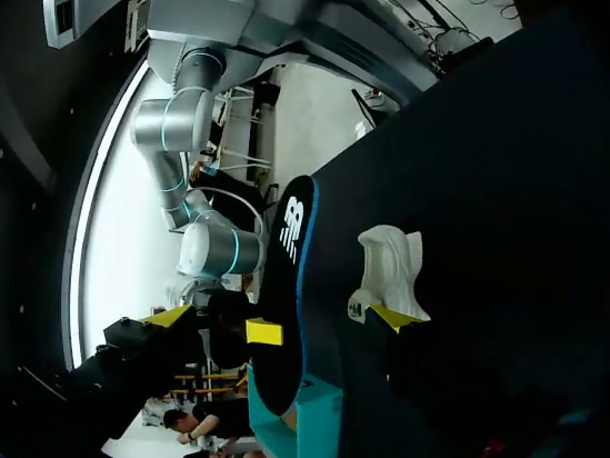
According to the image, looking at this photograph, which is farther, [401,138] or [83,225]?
[83,225]

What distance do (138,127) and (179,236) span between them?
2.877m

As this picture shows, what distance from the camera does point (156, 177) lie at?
510mm

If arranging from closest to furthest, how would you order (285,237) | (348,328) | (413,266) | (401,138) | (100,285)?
(285,237), (413,266), (401,138), (348,328), (100,285)

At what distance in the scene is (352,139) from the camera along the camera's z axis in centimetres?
175.5

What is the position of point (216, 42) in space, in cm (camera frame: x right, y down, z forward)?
(-21.7, -48.3, 43.3)

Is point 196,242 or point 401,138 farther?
point 401,138

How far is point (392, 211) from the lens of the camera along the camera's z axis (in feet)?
1.586

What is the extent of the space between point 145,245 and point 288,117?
2581 mm

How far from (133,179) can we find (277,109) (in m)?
2.407

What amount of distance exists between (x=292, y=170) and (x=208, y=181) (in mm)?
970

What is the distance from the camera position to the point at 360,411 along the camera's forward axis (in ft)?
1.452

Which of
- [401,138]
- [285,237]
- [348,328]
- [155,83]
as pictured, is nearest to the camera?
[285,237]

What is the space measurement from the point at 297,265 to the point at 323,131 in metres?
2.152

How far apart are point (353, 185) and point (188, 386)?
9.332 feet

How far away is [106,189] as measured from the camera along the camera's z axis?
7.843 ft

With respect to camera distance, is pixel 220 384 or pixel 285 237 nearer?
pixel 285 237

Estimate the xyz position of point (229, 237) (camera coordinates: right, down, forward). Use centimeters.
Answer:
(-15.8, 1.8, 47.4)

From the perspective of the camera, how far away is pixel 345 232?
61.1 cm

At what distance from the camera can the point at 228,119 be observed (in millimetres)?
3280

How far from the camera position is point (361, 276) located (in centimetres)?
53.9

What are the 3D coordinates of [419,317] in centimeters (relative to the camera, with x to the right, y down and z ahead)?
(21.0, 16.0, 36.9)

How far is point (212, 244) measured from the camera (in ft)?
1.424
